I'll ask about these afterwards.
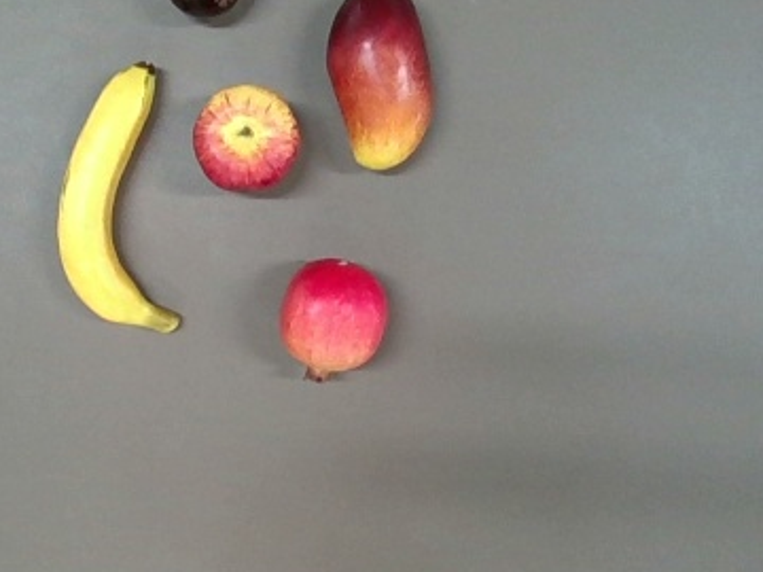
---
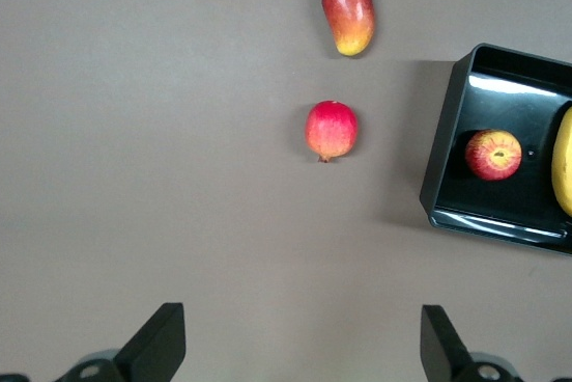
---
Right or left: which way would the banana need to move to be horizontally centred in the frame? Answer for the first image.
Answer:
right
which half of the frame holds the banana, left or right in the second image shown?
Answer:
right
